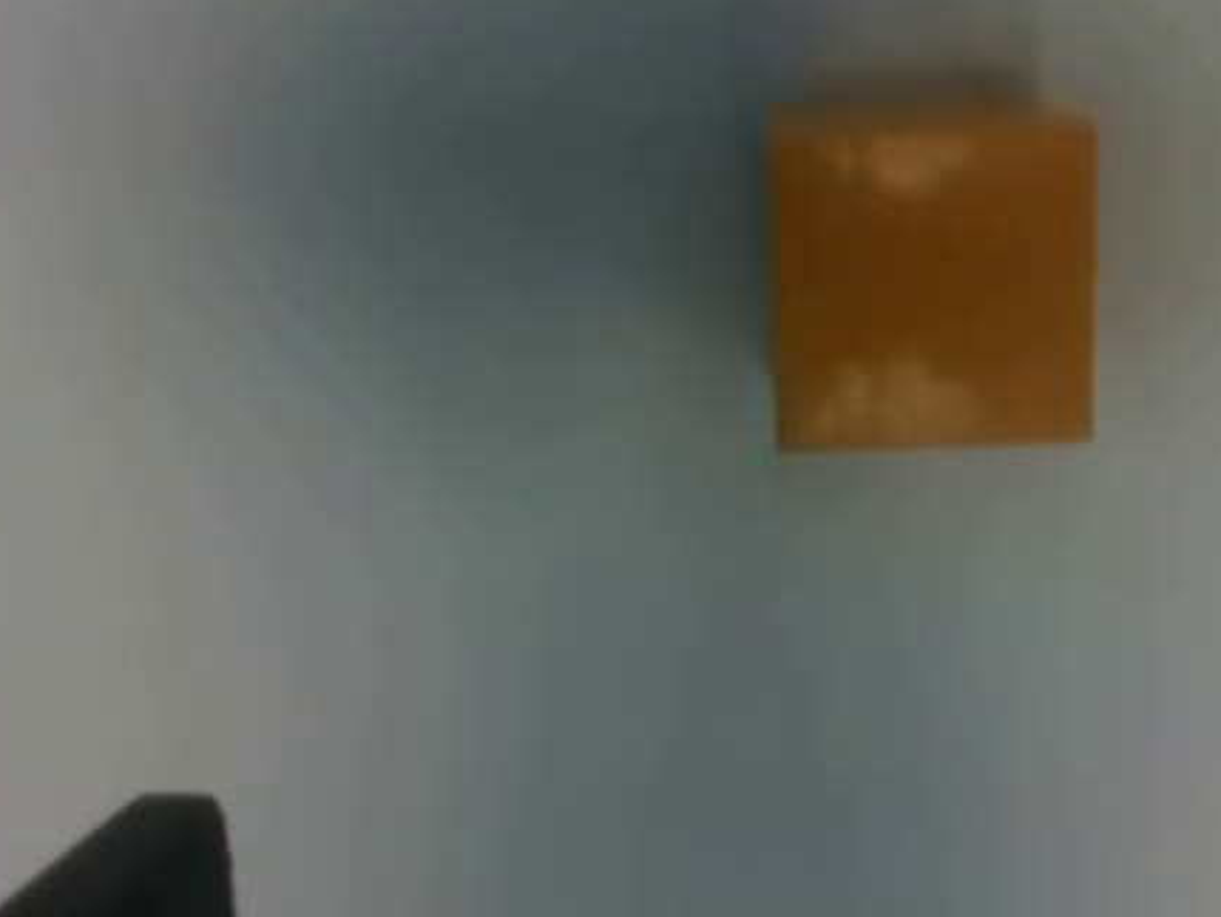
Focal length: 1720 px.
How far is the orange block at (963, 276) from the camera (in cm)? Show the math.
Actual span ~ 4.0 cm
Endpoints: (773, 276), (1094, 276)
Span in the image = 1094 - 773 = 321 px
Depth = focal length * actual span / span in the image = 1720 * 4.0 / 321 = 21.4 cm
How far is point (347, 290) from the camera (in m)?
0.26
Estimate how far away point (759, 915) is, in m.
0.29
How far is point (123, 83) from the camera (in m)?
0.24
